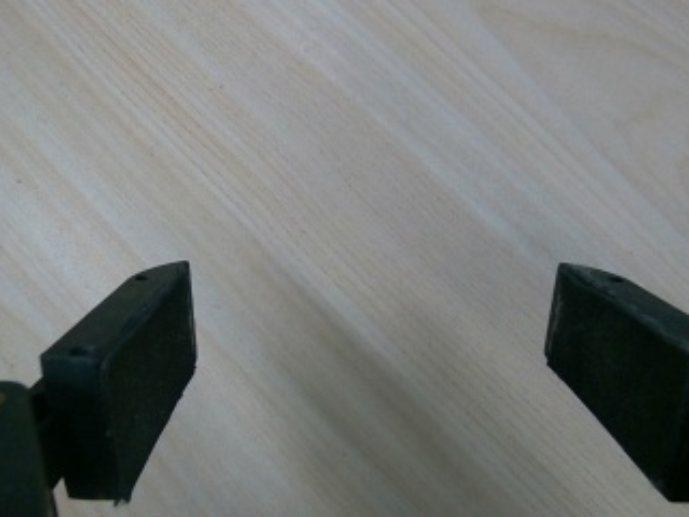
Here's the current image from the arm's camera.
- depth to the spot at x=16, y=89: 6 inches.
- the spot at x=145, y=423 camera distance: 3 inches.
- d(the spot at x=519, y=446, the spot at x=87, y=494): 4 inches.
